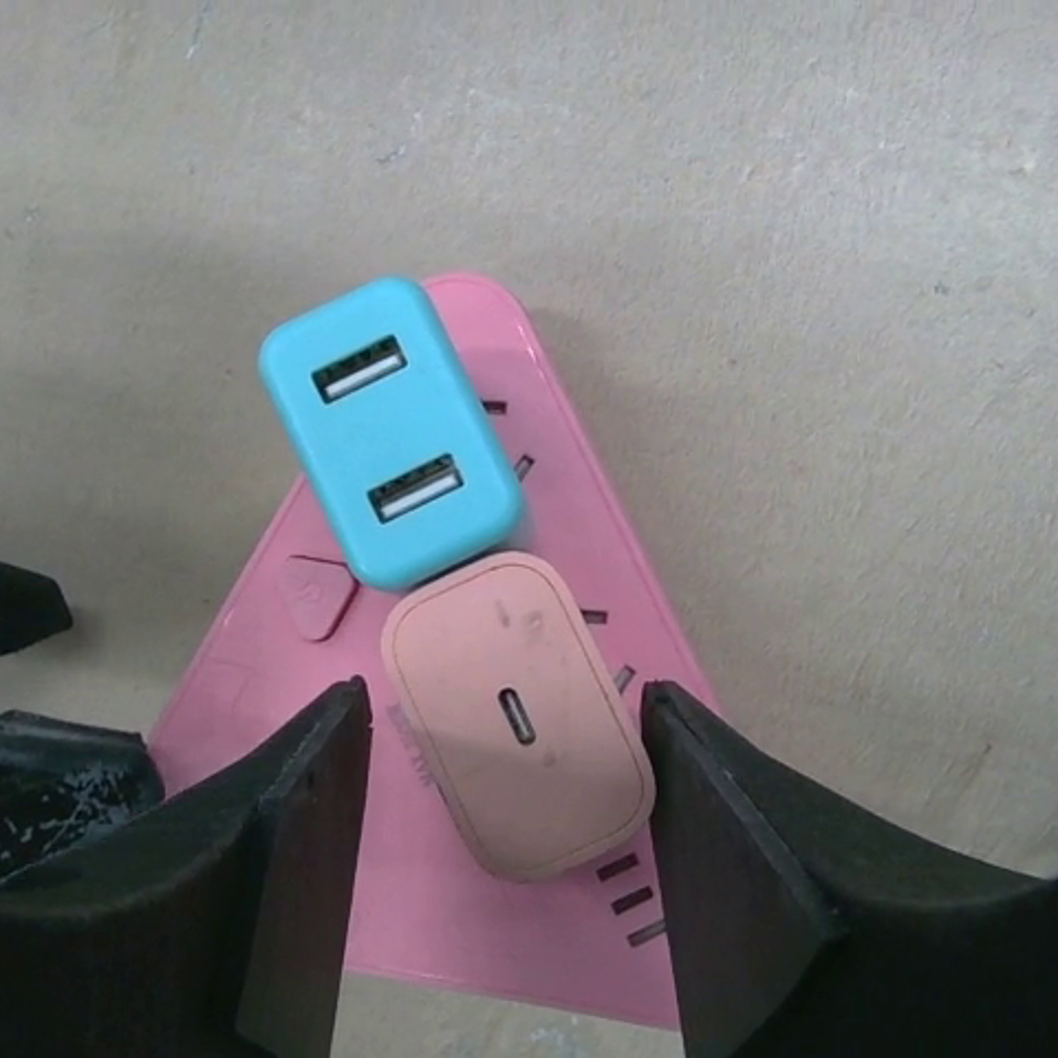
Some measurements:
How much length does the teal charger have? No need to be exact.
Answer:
4 cm
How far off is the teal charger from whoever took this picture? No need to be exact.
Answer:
13 cm
